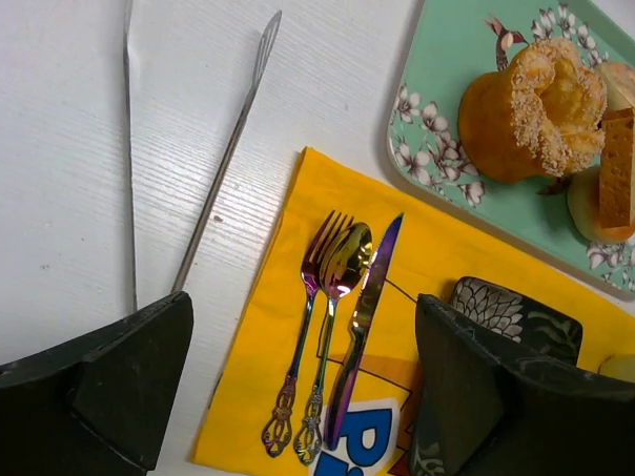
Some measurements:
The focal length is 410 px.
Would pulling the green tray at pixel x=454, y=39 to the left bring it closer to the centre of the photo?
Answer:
yes
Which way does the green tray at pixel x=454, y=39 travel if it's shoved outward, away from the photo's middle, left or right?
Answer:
right
